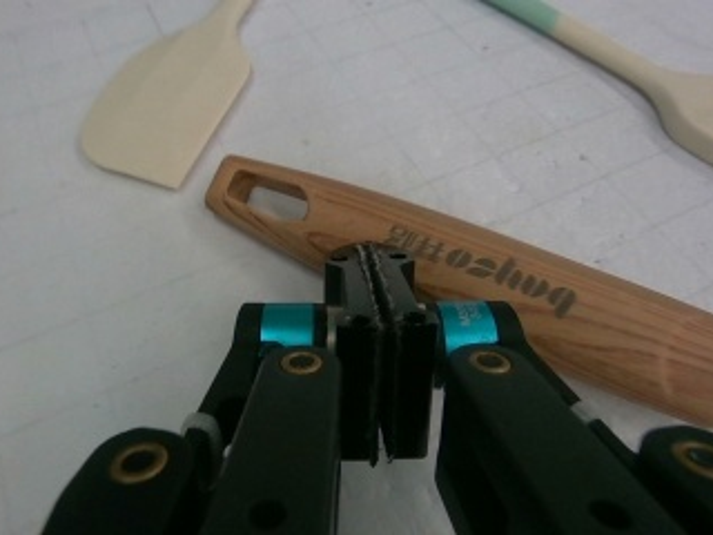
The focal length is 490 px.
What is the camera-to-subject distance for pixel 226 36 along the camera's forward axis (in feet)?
0.548

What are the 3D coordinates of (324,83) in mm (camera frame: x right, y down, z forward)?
(-11, -60, 158)

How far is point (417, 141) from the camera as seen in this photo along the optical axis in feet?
0.482

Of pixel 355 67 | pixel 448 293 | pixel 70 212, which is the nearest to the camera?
pixel 448 293

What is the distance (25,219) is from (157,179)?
3.6 centimetres

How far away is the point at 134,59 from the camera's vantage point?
0.158 m

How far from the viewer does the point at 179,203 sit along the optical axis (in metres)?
0.128

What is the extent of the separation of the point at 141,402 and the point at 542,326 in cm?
8.3

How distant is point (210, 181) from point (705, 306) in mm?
130

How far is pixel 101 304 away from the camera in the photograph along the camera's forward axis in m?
0.112

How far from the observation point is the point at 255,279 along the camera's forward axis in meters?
0.118

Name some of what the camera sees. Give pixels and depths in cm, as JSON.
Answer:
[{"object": "whisk handle", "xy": [609, 328], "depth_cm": 8.9}]

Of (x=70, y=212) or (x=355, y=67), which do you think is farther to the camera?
(x=355, y=67)

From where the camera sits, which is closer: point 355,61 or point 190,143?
point 190,143

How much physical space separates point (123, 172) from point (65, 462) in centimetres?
7.8

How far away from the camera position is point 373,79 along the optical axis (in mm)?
160

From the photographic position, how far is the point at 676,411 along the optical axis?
94mm

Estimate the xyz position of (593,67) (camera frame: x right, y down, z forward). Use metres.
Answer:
(0.080, -0.068, 0.171)
